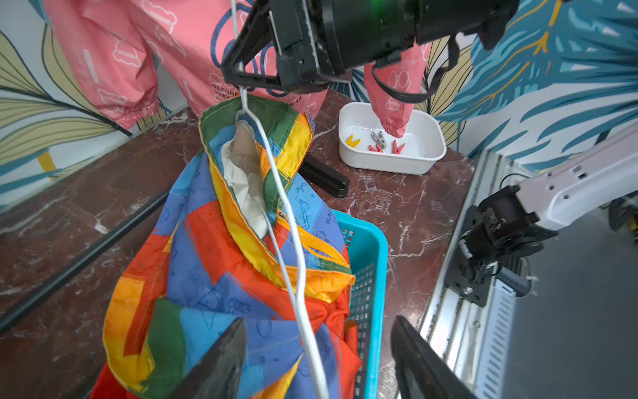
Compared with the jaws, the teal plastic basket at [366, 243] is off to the right.
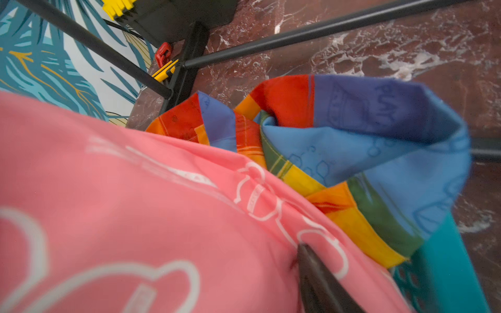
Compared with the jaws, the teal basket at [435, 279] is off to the right.
